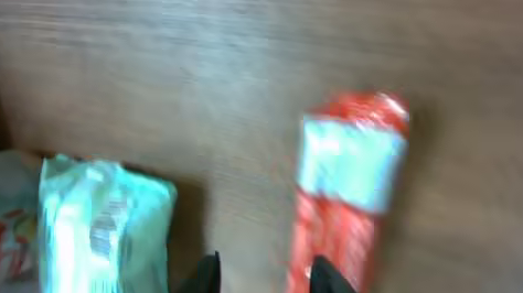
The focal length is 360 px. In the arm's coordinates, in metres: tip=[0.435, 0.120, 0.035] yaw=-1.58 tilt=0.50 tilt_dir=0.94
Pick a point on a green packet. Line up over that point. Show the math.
Green packet: at (105, 203)
Spot straight below the gripper: (304, 226)
Gap right in the picture: about -0.084 m
Gap up in the picture: about 0.000 m
Picture right, in the arm's axes = (cos(yaw), sin(yaw)) = (cos(-1.58), sin(-1.58)) = (-0.009, -1.000)
Picture up, in the arm's axes = (-sin(yaw), cos(yaw)) = (1.000, -0.009)
Move = gap right * picture right + gap up * picture up = -0.084 * (-0.009, -1.000) + 0.000 * (1.000, -0.009) = (0.001, 0.084) m
New position = tip + move = (0.435, 0.120) + (0.001, 0.084) = (0.436, 0.204) m
Distance to move = sqrt(0.001^2 + 0.084^2) = 0.084 m
Lined up before moving (within 0.02 m)? 0.084 >= 0.02, so no
